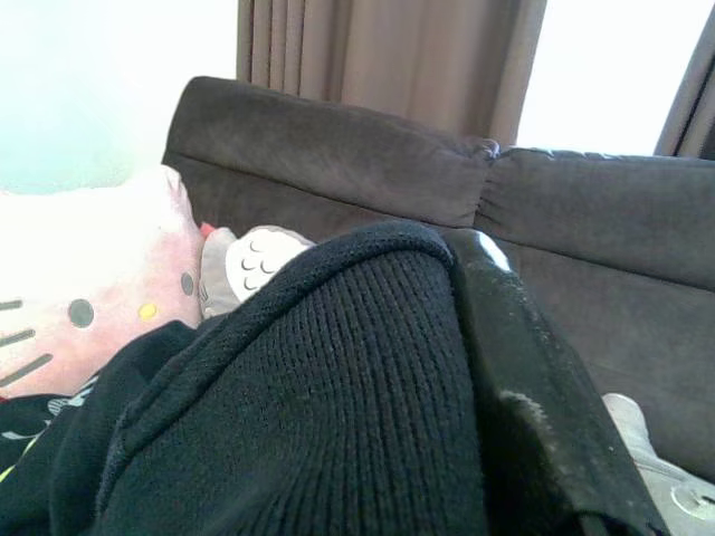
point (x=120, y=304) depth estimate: 71.4 centimeters
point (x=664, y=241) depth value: 75.1 centimeters
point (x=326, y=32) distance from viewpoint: 117.1 centimeters
